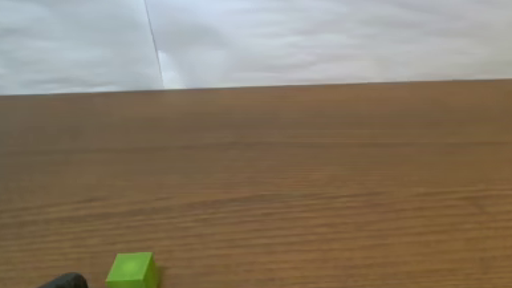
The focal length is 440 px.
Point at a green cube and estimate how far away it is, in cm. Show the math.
Location: (134, 274)
Edges: (106, 278), (159, 278)
Apparent size = 159 − 106 = 53 px
Real size ≈ 3.7 cm
Distance = focal length × real size / apparent size = 440 × 3.7 / 53 = 30.7 cm
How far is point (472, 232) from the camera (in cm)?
36.2
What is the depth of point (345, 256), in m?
0.35
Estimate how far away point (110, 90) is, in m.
0.66
